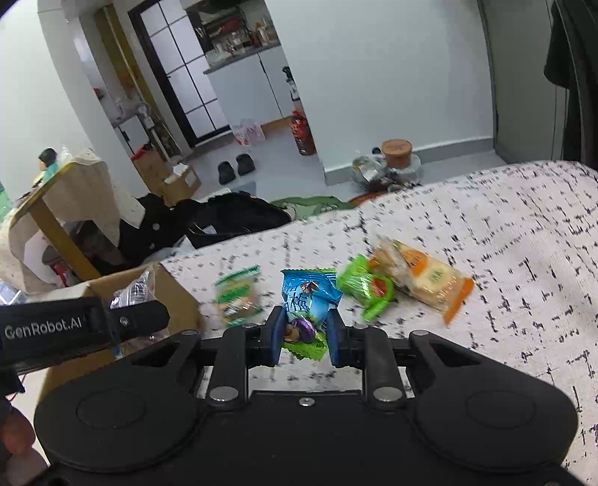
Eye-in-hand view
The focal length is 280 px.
distance camera the point at [216, 262]
Measure in cm.
Answer:
38.5 centimetres
The point at [361, 99] or the point at [239, 285], farther from camera?
Answer:
the point at [361, 99]
quick q: the point at [380, 214] under 50 centimetres from the cam? (yes/no)
Answer:
yes
Quick one: depth of the point at [75, 317] (cm)?
Answer:
7.1 centimetres
What's the additional depth of the point at [227, 18] compared with the point at [273, 297] (cm)?
Answer:
161.0 centimetres
What's the straight distance from the point at [216, 262] over to the point at [227, 18] (cm)?
Answer:
276.1 centimetres
